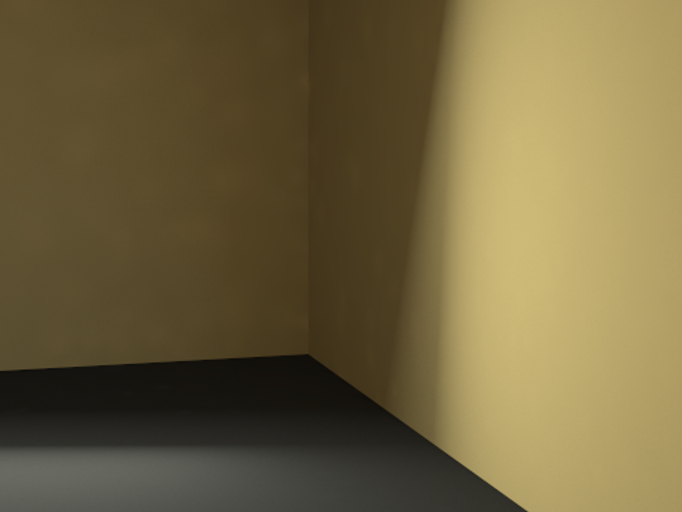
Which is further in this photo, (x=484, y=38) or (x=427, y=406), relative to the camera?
(x=427, y=406)

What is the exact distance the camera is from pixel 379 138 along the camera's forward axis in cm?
545

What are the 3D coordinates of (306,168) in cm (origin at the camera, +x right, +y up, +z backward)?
(-18, 45, -654)

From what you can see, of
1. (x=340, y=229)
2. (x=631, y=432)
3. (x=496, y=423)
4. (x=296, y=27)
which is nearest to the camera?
(x=631, y=432)

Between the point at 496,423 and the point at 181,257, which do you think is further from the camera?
the point at 181,257

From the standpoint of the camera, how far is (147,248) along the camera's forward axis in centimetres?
634

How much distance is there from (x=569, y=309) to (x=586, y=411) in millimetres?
310

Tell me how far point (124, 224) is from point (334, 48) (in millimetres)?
1373

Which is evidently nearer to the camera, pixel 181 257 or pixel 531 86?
pixel 531 86

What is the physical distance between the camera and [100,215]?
625 cm

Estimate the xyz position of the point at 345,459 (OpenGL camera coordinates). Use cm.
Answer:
(2, -77, -473)

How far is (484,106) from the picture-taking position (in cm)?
441

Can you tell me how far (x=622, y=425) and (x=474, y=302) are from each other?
3.46ft

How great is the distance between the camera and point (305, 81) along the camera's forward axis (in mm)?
6482

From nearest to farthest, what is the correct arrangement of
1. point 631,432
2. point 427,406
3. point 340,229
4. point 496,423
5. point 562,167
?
point 631,432
point 562,167
point 496,423
point 427,406
point 340,229

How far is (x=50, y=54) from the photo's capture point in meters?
6.08

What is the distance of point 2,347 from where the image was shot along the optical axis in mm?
6173

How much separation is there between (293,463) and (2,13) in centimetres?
277

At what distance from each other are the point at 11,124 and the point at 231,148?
112 cm

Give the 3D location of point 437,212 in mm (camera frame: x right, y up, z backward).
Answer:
(365, 166, -4846)

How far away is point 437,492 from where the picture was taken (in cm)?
435

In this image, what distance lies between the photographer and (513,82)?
13.7 feet

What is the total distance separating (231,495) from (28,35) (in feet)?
9.30
